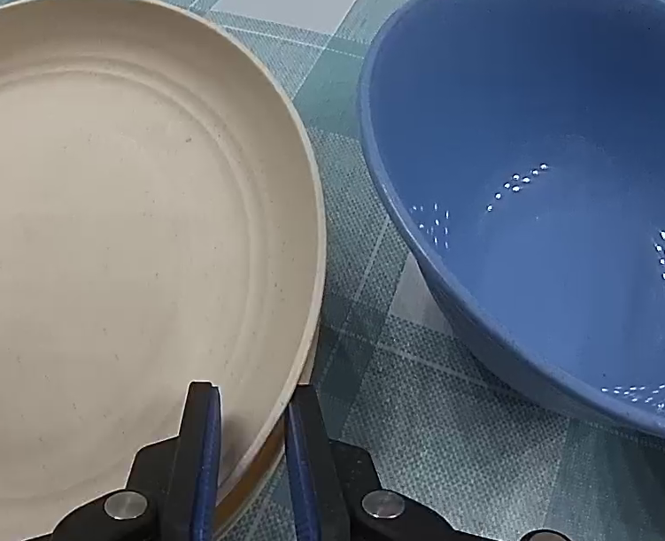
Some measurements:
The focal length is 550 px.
nearer of the surface at (145, 326) and the surface at (332, 74): The surface at (145, 326)
nearer of the surface at (413, 150) and the surface at (626, 320): The surface at (413, 150)
the surface at (178, 344) z-depth: 144 mm
